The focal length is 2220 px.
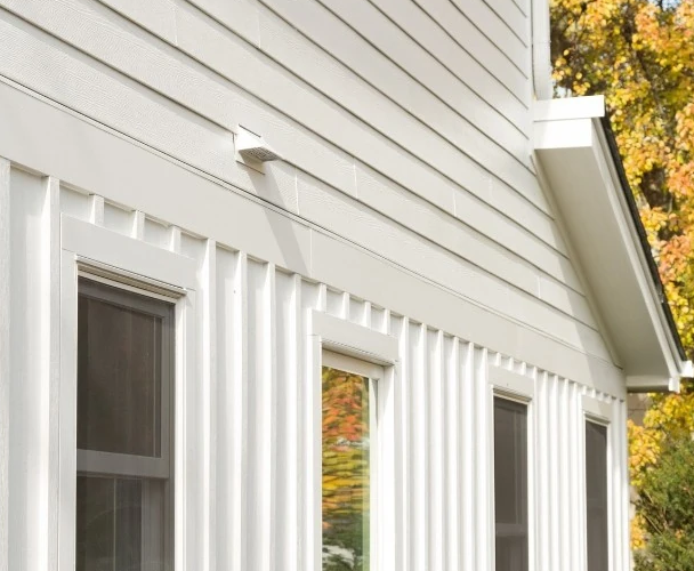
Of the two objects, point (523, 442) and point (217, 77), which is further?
point (523, 442)

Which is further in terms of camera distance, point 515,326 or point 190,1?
point 515,326

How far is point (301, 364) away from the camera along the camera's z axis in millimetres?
8939

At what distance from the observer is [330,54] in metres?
9.87

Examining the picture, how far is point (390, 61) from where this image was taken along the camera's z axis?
1106cm

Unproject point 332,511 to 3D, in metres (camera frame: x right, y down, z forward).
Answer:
(-0.06, 0.96, 9.45)

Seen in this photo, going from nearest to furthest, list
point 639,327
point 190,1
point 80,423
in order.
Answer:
point 80,423 → point 190,1 → point 639,327

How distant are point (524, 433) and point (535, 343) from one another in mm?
689

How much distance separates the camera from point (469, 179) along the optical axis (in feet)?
41.8

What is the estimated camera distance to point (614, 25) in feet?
95.4

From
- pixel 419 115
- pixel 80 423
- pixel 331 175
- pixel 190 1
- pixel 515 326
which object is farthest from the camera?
pixel 515 326

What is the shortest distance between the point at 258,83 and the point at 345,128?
4.33 ft

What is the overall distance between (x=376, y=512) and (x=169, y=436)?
299 cm

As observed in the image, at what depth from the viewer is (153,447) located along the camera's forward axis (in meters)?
7.16

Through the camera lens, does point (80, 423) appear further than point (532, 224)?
No

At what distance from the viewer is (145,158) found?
7.26m

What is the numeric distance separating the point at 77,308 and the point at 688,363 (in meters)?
12.9

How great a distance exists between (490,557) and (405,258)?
85.4 inches

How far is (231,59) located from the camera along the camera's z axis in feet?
27.6

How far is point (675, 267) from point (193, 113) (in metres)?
19.2

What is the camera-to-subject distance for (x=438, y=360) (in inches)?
451

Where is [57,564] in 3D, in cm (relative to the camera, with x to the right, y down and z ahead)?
(-81, 78, 618)

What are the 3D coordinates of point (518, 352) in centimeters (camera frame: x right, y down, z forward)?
(106, 41, 1365)
